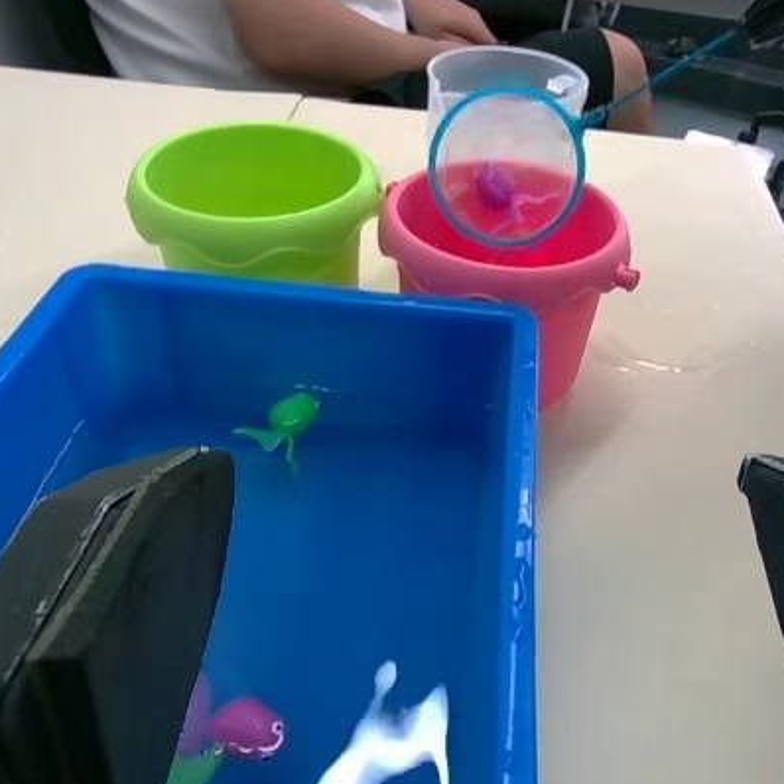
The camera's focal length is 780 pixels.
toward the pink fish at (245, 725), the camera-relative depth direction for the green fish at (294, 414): closer
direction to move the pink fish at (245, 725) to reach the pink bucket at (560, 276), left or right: right
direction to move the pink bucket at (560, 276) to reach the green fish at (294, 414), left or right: left
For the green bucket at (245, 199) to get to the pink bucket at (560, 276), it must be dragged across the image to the right.
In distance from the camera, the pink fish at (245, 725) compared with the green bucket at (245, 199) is closer.
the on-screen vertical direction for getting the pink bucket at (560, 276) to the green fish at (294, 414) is down
